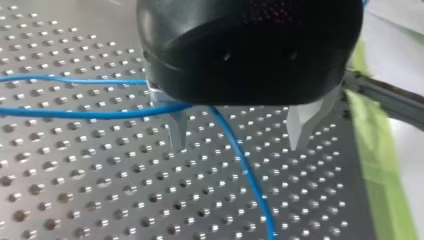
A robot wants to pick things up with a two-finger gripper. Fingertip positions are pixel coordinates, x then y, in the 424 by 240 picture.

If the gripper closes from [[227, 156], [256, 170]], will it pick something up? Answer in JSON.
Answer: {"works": false, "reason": "slips"}

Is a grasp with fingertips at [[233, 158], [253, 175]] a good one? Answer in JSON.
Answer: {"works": false, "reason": "slips"}

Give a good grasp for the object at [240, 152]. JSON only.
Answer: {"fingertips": [[229, 168], [254, 159]]}

